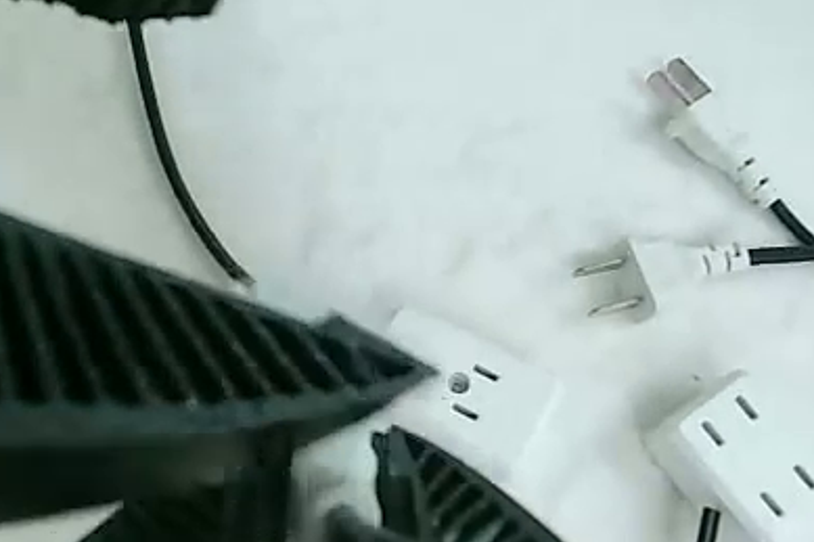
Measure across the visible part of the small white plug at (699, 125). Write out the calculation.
Real size ≈ 5.2 cm
Edges: (659, 70), (757, 206)
Apparent size = √((757 - 659)² + (206 - 70)²) = 168 px
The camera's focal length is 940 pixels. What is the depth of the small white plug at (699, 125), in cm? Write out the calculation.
Depth = focal length × real size / apparent size = 940 × 5.2 / 168 = 29.1 cm
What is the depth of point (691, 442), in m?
0.240
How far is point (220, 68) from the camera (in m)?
0.290
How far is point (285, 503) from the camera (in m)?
0.125
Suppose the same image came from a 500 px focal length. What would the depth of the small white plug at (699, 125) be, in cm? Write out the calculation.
Depth = focal length × real size / apparent size = 500 × 5.2 / 168 = 15.5 cm
